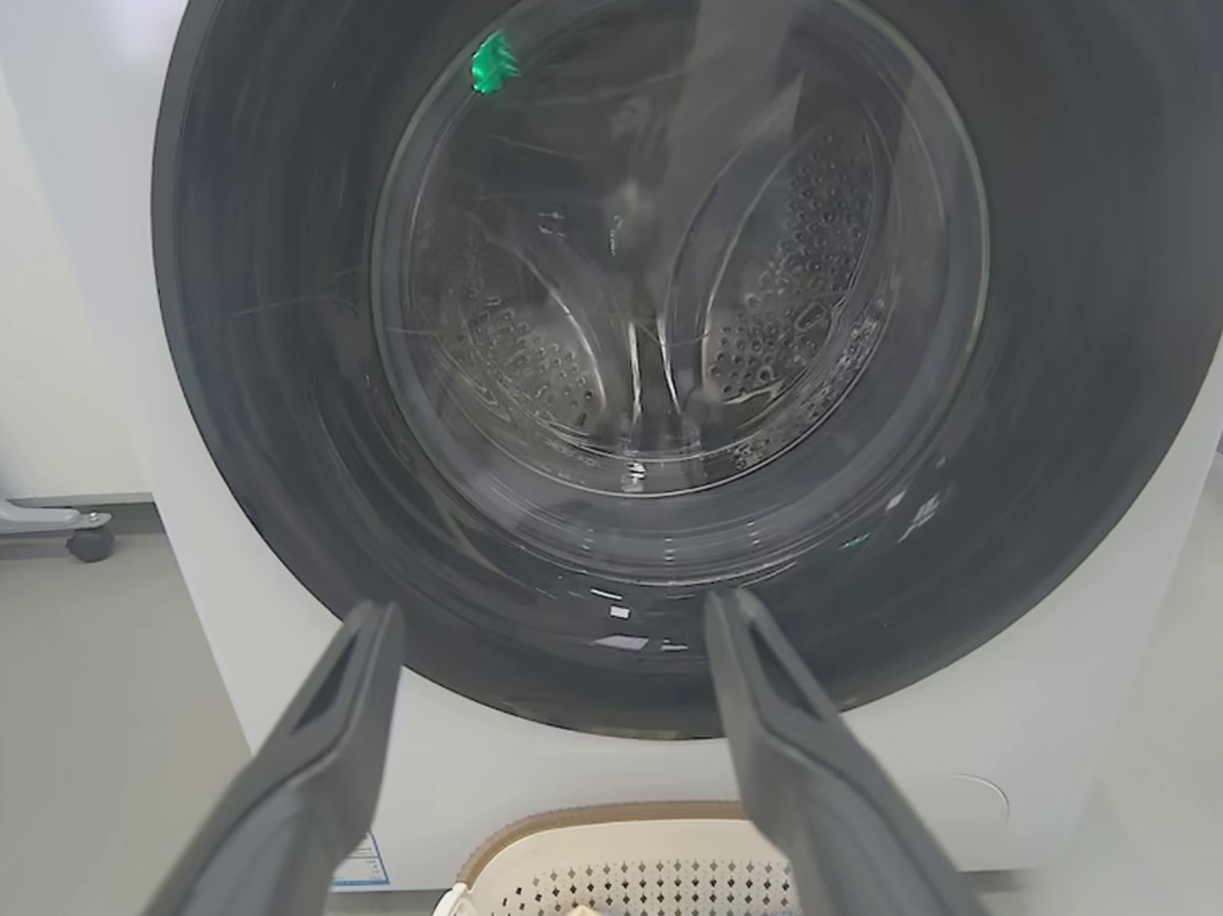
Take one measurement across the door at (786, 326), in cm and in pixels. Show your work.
Real size ≈ 44.6 cm
Edge pixels: (167, 326), (1222, 326)
Apparent size = 1222 - 167 = 1055 px
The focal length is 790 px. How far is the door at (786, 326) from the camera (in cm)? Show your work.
Depth = focal length * real size / apparent size = 790 * 44.6 / 1055 = 33.4 cm
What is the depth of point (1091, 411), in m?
0.342
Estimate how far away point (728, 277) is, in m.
0.394
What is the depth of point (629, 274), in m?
0.397
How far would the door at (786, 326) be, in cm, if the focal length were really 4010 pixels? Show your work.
Depth = focal length * real size / apparent size = 4010 * 44.6 / 1055 = 169.5 cm
